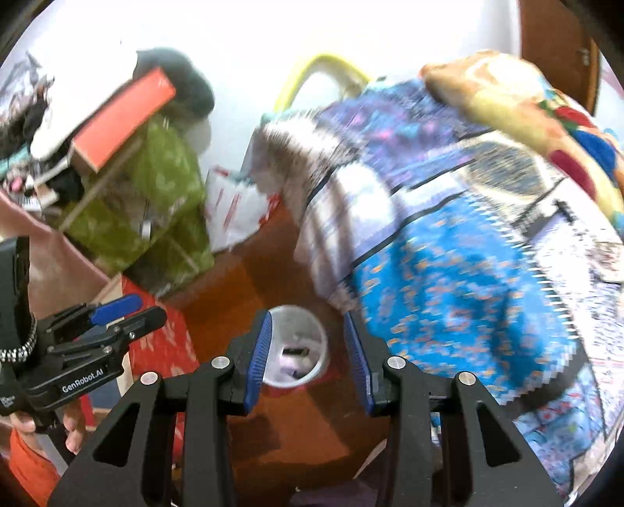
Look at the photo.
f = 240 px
Which of the two, the point at (442, 382) or the point at (259, 457), is further from the camera?
Answer:
the point at (259, 457)
From the viewpoint of this shot, is the point at (114, 335) under 0.057 m away?
Answer:
nope
Work out whether the point at (266, 216) or the bin at (300, 347) is the more distant one.
Answer:
the point at (266, 216)
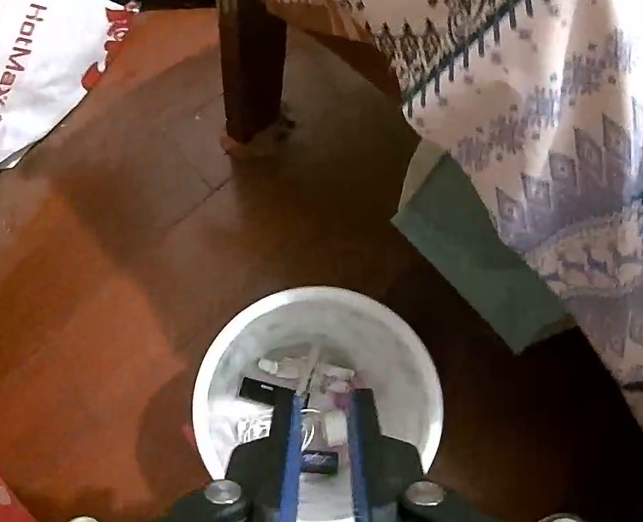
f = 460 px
Which of the two, the brown wood floor at (87, 286) or the dark wooden leg at (250, 39), is further from the camera?
Answer:
the brown wood floor
From the viewpoint of this shot, is the white bin at (404, 352) under 0.8 m away?
Answer:
yep
Work out whether the point at (18, 16) or the patterned bedspread at (587, 55) is the more distant one.
Answer:
the point at (18, 16)
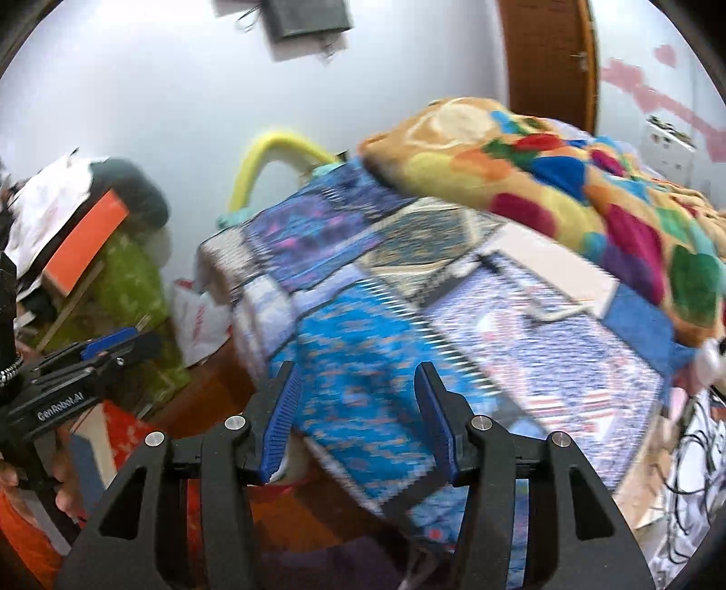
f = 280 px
Which of the two, the bed at (453, 317) or the green boxes at (132, 290), is further from the camera?
Answer:
the green boxes
From the viewpoint of this shot, is the point at (349, 260) under 0.2 m away?
Answer:
nope
Work out whether the point at (272, 203) or the point at (393, 326) is the more distant one.
Answer:
the point at (272, 203)
